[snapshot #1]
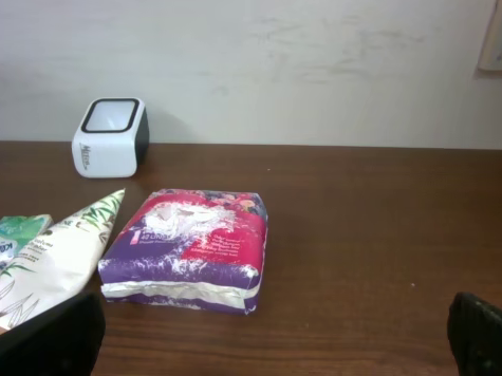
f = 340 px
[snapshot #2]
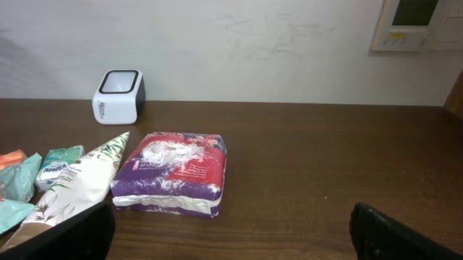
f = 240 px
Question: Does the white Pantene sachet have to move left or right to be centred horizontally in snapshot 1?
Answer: right

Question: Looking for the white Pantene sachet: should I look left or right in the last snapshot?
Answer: left

